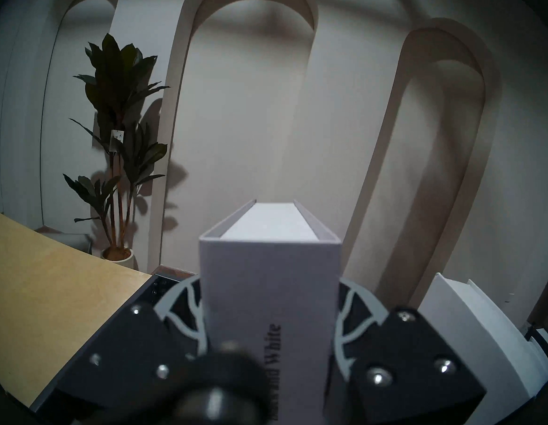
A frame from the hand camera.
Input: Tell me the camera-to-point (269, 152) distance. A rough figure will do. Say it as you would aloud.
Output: one hundred fifty-one centimetres
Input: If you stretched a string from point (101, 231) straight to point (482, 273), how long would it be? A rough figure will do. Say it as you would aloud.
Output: two hundred eighty-three centimetres
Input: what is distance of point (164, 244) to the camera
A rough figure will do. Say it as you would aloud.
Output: one hundred seventy-seven centimetres
